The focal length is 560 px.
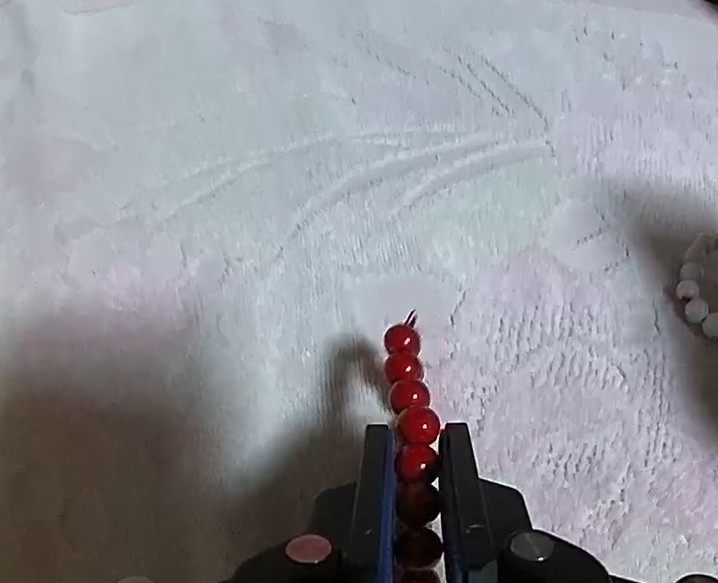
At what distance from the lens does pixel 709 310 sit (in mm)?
192

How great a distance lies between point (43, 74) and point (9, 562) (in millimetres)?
290

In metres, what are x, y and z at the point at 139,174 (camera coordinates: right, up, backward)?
(-0.096, 0.051, -0.227)

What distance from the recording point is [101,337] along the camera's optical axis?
177mm

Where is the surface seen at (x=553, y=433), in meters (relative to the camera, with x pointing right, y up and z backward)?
(0.059, -0.044, -0.160)

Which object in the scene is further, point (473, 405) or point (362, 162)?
point (362, 162)

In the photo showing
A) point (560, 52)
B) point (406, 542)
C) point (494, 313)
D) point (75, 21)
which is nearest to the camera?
point (406, 542)

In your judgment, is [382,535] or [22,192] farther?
[22,192]

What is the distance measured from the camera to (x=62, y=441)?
154 millimetres

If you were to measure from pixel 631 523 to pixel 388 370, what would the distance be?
8.7 centimetres

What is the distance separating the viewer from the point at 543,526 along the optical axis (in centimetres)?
14.1

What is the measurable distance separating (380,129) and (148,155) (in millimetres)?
107

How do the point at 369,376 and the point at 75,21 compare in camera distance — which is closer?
the point at 369,376

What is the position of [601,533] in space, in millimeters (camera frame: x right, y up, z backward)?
(69, -70, -139)

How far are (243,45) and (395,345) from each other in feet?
0.792

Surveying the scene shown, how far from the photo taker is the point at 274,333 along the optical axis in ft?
0.582

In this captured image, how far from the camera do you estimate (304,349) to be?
17.5cm

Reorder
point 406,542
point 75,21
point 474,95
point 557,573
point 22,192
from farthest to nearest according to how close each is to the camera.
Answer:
1. point 75,21
2. point 474,95
3. point 22,192
4. point 406,542
5. point 557,573

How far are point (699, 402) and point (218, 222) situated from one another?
188mm

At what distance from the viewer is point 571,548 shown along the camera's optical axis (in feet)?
0.248

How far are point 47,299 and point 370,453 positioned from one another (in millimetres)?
145

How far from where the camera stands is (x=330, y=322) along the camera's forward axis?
0.181 m

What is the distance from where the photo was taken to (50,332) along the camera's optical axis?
6.99 inches
